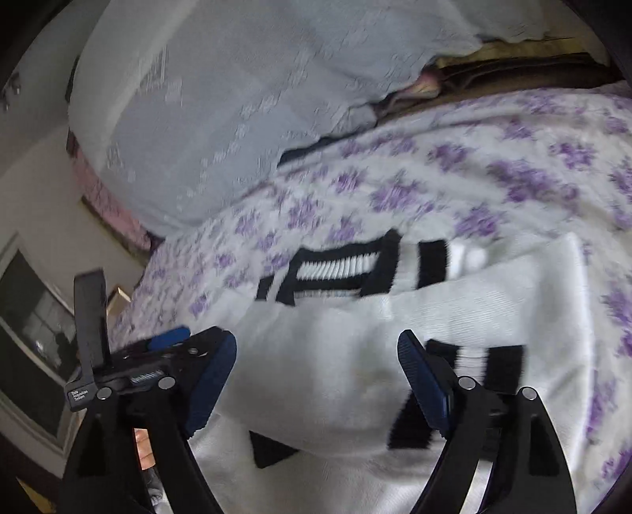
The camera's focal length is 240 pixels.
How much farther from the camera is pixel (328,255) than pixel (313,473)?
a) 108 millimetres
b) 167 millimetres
b

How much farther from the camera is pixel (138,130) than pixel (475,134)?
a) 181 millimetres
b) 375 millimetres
b

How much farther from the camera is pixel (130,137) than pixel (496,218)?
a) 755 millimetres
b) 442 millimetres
b

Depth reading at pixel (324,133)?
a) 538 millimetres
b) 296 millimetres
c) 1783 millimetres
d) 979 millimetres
a

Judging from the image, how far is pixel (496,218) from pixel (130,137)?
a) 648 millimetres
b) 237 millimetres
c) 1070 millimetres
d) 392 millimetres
c

